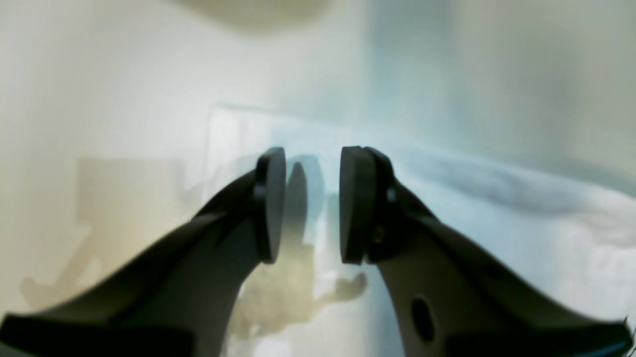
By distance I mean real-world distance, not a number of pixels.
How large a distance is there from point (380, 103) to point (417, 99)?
0.075ft

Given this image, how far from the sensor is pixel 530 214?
16.9 centimetres

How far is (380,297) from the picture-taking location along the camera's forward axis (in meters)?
0.156

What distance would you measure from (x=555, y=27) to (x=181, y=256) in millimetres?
241

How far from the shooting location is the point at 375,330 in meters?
0.156

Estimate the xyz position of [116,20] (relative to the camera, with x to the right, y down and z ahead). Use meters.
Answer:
(-0.106, -0.082, 0.135)

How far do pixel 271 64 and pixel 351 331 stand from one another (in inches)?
6.16

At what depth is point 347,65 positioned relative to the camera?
0.152m

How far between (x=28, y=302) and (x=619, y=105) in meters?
0.369

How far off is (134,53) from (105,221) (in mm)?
87

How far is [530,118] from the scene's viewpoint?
0.552ft

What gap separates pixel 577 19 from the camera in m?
0.172

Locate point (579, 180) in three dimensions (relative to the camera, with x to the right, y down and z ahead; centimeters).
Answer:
(16.7, -0.1, 17.4)

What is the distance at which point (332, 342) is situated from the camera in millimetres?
153

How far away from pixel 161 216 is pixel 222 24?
4.19 inches

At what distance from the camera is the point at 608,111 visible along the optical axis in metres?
0.176

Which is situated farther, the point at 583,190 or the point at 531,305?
the point at 583,190

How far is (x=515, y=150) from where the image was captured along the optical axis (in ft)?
0.549

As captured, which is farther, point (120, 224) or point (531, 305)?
point (120, 224)

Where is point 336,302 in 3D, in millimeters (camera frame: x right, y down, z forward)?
(7, 69, 153)
